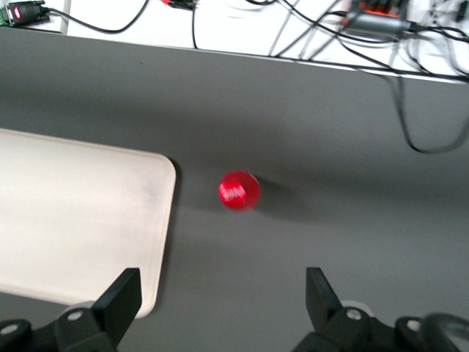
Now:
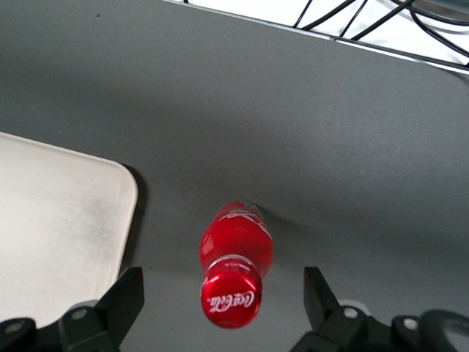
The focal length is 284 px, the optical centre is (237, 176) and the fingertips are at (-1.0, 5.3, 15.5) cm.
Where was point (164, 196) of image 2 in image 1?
[193, 175]
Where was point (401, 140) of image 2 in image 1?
[347, 123]
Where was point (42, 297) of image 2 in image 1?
[120, 248]
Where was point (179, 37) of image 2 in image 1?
[193, 71]
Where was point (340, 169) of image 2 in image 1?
[308, 146]
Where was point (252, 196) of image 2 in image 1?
[251, 170]
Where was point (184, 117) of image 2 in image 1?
[201, 122]
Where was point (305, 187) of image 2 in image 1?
[285, 160]
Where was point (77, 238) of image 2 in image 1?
[139, 208]
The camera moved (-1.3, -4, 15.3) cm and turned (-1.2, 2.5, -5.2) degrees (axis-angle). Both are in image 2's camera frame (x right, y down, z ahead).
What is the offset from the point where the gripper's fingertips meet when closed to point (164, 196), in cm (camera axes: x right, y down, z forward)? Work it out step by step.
Match in image 1: (193, 175)
Lens distortion: small
With the camera's turn undone = (193, 175) rotated by (1.2, -2.5, 5.2) degrees = (181, 164)
Parallax in y = 164 - 196 = -32 px
Pixels from centre = 164 - 176 = -12 px
Depth = (focal length * move down - pixels from centre * move ahead) / parallax = (284 * (-4) - (-12) * 15.3) / (-32) = (-1136 - (-183.6)) / (-32) = -952.4 / (-32) = 29.8 cm
Right of the camera = (x - centre x) * depth / focal length = (164 - 237) * 29.8 / 284 = -7.7 cm
Down from the camera = (y - centre y) * depth / focal length = (196 - 176) * 29.8 / 284 = 2.1 cm
Offset = (right, down, depth) - fingertips = (-7.7, 2.1, 29.8) - (-1.0, 5.3, 15.5) = (-6.7, -3.2, 14.3) cm
Would the fingertips close on that exact spot? no
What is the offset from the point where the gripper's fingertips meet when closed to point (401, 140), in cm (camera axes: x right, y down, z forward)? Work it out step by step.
Match in image 1: (347, 123)
Lens distortion: small
With the camera's turn undone = (347, 123) rotated by (1.2, -2.5, 5.2) degrees = (338, 127)
Parallax in x = 338 - 401 = -63 px
Pixels from centre = 338 - 237 = 101 px
Depth = (focal length * move right - pixels from centre * move ahead) / parallax = (284 * (-1.3) - 101 * 15.3) / (-63) = (-369.2 - 1545.3) / (-63) = -1914.5 / (-63) = 30.4 cm
Right of the camera: about 17.8 cm
Down from the camera: about -3.9 cm
Offset = (right, down, depth) - fingertips = (17.8, -3.9, 30.4) - (-1.0, 5.3, 15.5) = (18.8, -9.2, 14.9) cm
Would the fingertips close on that exact spot? no
